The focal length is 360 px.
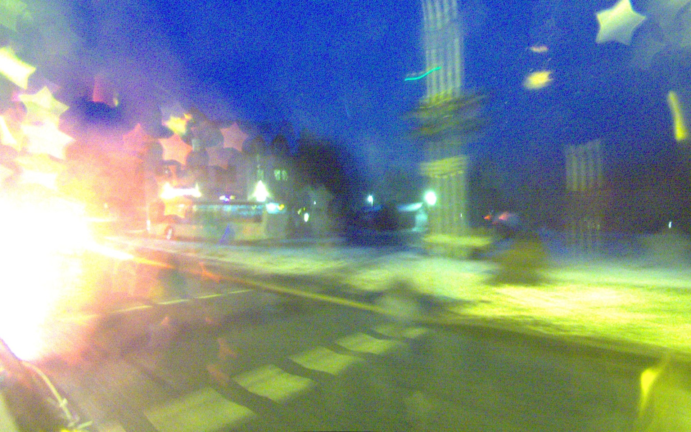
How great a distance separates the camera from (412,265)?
1175 centimetres

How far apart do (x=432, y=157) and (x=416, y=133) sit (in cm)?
49

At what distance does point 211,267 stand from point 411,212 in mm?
44802

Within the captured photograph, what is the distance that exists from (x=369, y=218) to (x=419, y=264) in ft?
118

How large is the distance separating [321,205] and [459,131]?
24703mm

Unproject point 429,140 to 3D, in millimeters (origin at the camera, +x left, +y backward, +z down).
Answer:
(-1500, -6047, -1214)

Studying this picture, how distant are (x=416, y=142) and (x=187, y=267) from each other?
7.97 meters

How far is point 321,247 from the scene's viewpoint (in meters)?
20.9

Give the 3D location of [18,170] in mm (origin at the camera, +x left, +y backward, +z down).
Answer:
(63929, -71375, -8558)

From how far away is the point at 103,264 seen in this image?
12.3m

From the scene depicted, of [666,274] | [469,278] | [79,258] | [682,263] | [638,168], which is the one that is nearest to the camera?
[469,278]

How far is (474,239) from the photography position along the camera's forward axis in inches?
563

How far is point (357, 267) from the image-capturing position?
10880 millimetres

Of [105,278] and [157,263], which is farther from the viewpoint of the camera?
[157,263]

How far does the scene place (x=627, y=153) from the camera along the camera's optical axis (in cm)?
2504

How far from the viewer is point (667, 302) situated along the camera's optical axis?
6.14m

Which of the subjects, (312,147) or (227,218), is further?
(312,147)

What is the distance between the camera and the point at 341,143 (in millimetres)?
57346

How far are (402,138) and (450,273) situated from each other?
193 inches

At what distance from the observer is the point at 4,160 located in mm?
66134

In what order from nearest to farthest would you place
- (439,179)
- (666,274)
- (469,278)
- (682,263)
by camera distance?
1. (439,179)
2. (469,278)
3. (666,274)
4. (682,263)

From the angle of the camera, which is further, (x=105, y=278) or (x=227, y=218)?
(x=227, y=218)

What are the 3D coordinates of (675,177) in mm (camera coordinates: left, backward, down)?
(-16616, -17791, -1798)
